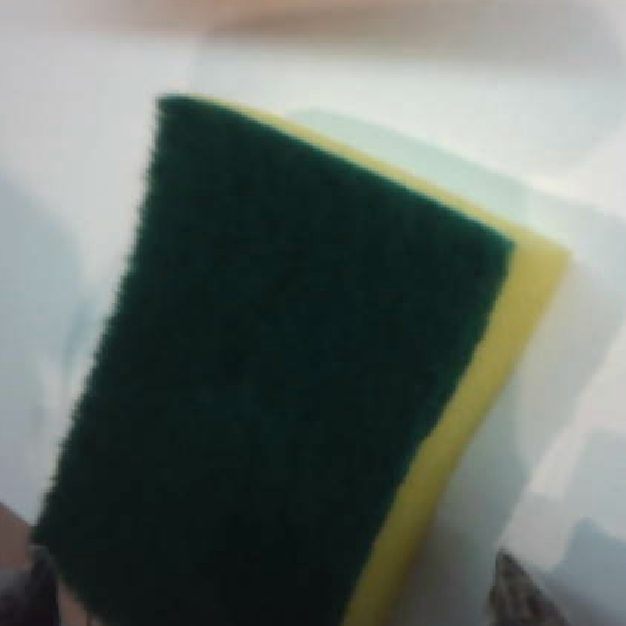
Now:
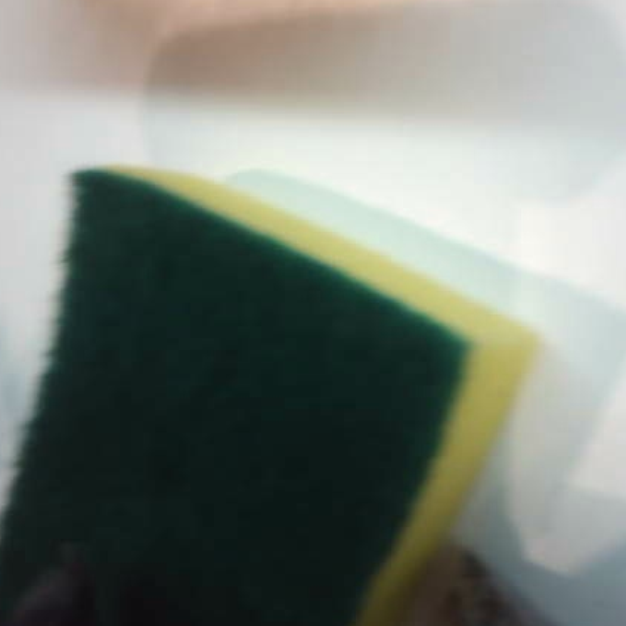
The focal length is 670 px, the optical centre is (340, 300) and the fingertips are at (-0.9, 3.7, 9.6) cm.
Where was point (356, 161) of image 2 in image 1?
[406, 100]
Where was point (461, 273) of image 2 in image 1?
[496, 199]
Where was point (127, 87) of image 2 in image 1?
[196, 33]
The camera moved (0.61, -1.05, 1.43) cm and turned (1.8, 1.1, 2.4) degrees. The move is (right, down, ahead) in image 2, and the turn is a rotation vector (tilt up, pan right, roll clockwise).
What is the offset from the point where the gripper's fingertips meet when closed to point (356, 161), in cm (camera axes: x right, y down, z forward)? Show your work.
In image 1: (406, 100)
Lens distortion: small
With the camera's turn undone = (406, 100) rotated by (-1.8, -1.1, -2.4) degrees = (385, 121)
Parallax in y = 121 - 161 = -40 px
Pixels from centre = 121 - 300 = -179 px
Depth = (focal length * move down - pixels from centre * move ahead) / parallax = (670 * (-1.05) - (-179) * 1.43) / (-40) = (-703.5 - (-255.97)) / (-40) = -447.53 / (-40) = 11.2 cm
Right of the camera = (x - centre x) * depth / focal length = (356 - 340) * 11.2 / 670 = 0.3 cm
Down from the camera = (y - centre y) * depth / focal length = (161 - 300) * 11.2 / 670 = -2.3 cm
Offset = (right, down, depth) - fingertips = (0.3, -2.3, 11.2) - (-0.9, 3.7, 9.6) = (1.2, -6.0, 1.6) cm
Between the fingers? no
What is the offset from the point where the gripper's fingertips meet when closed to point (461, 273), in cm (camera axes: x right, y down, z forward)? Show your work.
In image 1: (496, 199)
Lens distortion: small
With the camera's turn undone = (496, 199) rotated by (-1.8, -1.1, -2.4) degrees = (478, 215)
Parallax in y = 215 - 273 = -58 px
Pixels from centre = 215 - 300 = -85 px
Depth = (focal length * move down - pixels from centre * move ahead) / parallax = (670 * (-1.05) - (-85) * 1.43) / (-58) = (-703.5 - (-121.55)) / (-58) = -581.95 / (-58) = 10.0 cm
Right of the camera = (x - centre x) * depth / focal length = (461 - 340) * 10.0 / 670 = 1.8 cm
Down from the camera = (y - centre y) * depth / focal length = (273 - 300) * 10.0 / 670 = -0.4 cm
Offset = (right, down, depth) - fingertips = (1.8, -0.4, 10.0) - (-0.9, 3.7, 9.6) = (2.7, -4.1, 0.4) cm
Between the fingers? no
